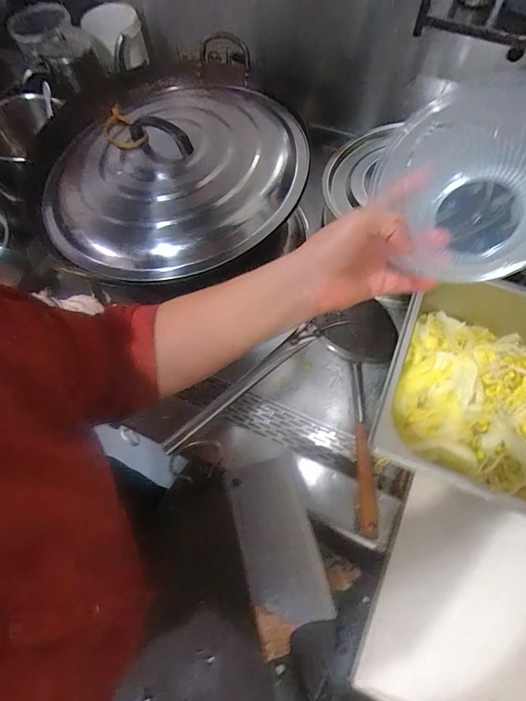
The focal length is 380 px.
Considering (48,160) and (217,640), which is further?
(48,160)

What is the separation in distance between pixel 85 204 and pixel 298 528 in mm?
558

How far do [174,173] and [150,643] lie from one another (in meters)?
0.599

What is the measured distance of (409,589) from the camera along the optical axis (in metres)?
0.445

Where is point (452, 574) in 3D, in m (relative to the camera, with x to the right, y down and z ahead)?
(0.223, 0.263, 0.449)

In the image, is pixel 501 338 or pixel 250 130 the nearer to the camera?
pixel 501 338

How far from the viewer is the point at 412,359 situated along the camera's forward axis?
1.621 feet

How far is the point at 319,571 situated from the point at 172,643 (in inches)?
7.13

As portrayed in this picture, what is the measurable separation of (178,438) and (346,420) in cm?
26.0

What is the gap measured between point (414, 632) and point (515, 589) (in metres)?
0.128

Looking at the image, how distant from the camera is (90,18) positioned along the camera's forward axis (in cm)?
84.5

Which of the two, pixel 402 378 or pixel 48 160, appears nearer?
pixel 402 378

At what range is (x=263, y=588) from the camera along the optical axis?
43.2 centimetres

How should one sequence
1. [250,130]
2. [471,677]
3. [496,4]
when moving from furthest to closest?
[250,130] > [496,4] > [471,677]

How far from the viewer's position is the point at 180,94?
687 mm

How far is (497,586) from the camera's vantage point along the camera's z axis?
44.1 cm

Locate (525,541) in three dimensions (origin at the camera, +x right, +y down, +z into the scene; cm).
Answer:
(30.9, 22.5, 44.9)

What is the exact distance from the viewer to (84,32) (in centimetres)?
90.7

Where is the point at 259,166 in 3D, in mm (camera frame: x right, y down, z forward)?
(-5, -265, 549)

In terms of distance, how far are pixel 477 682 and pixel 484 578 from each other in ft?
0.327

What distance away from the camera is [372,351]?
0.557 metres

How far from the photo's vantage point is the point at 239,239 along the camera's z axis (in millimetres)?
531

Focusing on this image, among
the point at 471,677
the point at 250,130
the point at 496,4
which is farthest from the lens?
the point at 250,130
